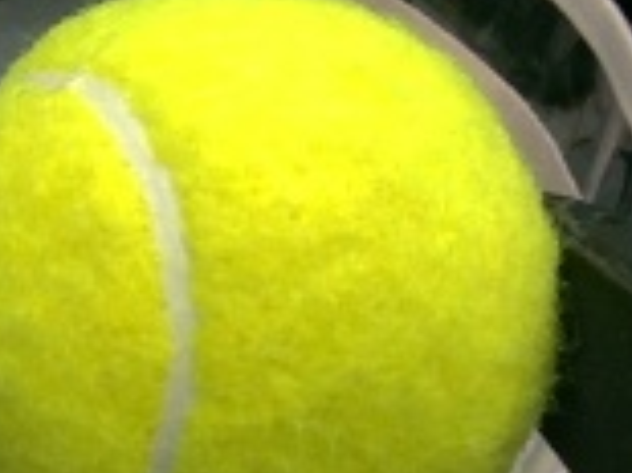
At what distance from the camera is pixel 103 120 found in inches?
2.31

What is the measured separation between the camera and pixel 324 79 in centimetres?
6.3

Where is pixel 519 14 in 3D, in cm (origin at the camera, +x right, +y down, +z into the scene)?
(5.6, -6.4, 26.5)

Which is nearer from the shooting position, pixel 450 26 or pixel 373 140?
pixel 373 140

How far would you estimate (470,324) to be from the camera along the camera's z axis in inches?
2.53

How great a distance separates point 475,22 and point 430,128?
8.83 inches

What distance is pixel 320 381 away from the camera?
5.8 cm

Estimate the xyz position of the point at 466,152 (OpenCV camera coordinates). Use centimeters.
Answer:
(1.1, -0.6, 6.7)

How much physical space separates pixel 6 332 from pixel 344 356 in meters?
0.023

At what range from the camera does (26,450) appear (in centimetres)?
6.1

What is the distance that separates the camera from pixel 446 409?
2.50 inches

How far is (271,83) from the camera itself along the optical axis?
0.200 ft

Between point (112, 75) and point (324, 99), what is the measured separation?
1.5 centimetres

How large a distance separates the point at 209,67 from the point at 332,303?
0.060 ft

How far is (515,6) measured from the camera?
26.5 cm

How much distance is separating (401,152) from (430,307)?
0.011 metres

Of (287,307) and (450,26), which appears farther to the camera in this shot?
(450,26)

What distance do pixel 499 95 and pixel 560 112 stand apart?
0.031 meters

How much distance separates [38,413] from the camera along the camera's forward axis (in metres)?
0.059

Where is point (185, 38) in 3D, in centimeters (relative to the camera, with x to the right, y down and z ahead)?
(-0.9, -1.4, 6.3)
